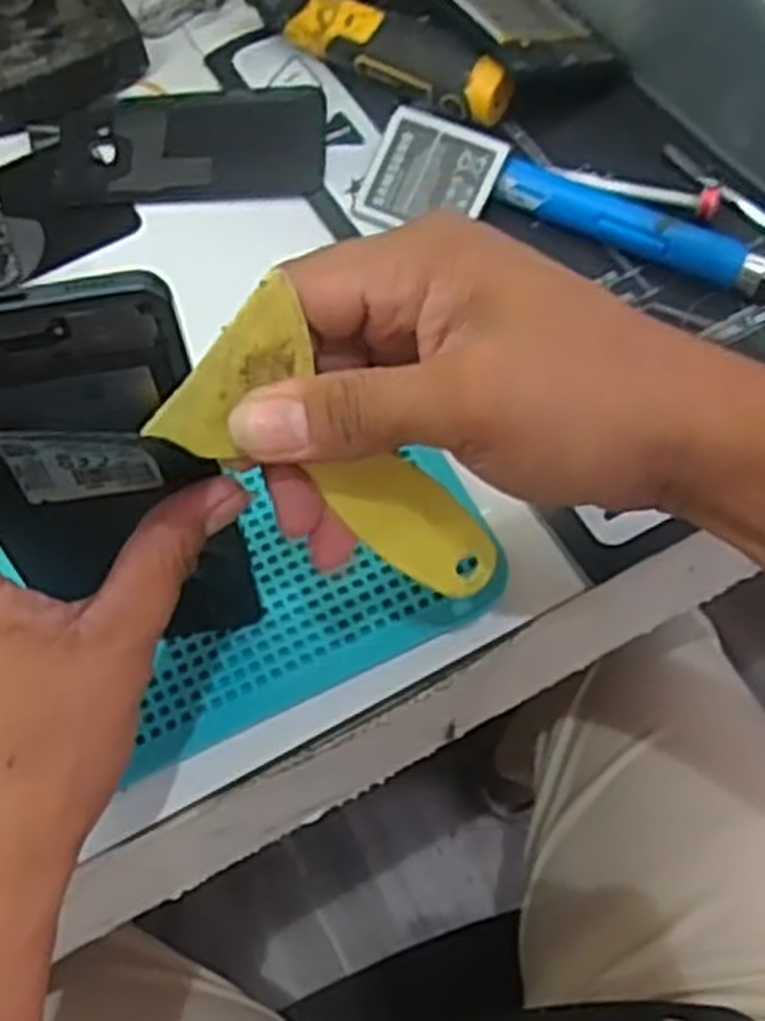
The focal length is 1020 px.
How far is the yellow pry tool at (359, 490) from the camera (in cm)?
30.1
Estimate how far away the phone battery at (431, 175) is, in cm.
44.9
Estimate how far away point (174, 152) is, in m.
0.481
